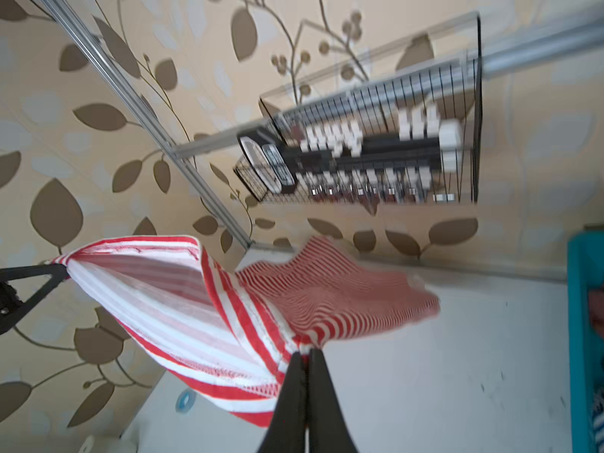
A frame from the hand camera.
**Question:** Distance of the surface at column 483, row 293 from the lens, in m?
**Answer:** 0.52 m

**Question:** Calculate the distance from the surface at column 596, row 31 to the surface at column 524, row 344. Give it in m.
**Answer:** 0.43 m

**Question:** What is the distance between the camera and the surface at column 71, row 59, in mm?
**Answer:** 651 mm

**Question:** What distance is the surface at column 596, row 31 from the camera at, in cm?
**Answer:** 26 cm

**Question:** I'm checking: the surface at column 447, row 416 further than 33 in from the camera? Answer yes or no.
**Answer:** no

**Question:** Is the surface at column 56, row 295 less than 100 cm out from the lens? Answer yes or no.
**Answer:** yes

